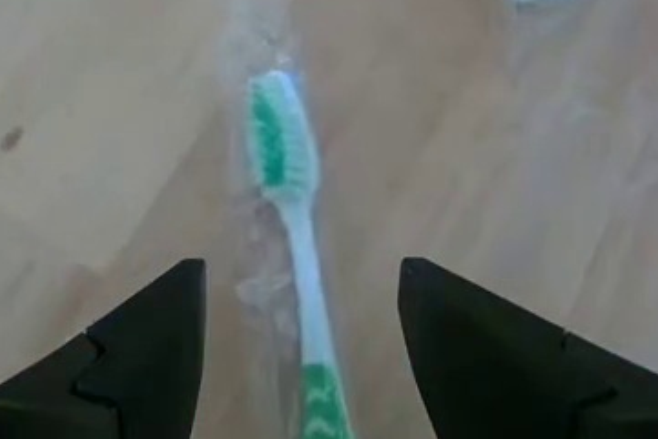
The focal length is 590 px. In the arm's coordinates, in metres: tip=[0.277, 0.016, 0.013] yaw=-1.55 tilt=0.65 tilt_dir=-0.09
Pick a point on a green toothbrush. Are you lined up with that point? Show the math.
Green toothbrush: pixel (310, 288)
Spot straight below the gripper: (282, 291)
Gap right in the image ≈ 0.006 m
Gap up in the image ≈ 0.000 m
Image right, in the arm's axes = (cos(yaw), sin(yaw)) = (cos(-1.55), sin(-1.55)) = (0.021, -1.000)
Image up, in the arm's axes = (-sin(yaw), cos(yaw)) = (1.000, 0.021)
Move = gap right × image right + gap up × image up = 0.006 × (0.021, -1.000) + 0.000 × (1.000, 0.021) = (0.000, -0.006) m
Target = tip + move = (0.277, 0.016) + (0.000, -0.006) = (0.277, 0.010) m
Distance to move = √(0.000² + (-0.006)²) = 0.006 m
Lined up (within 0.02 m)? 0.006 < 0.02, so yes
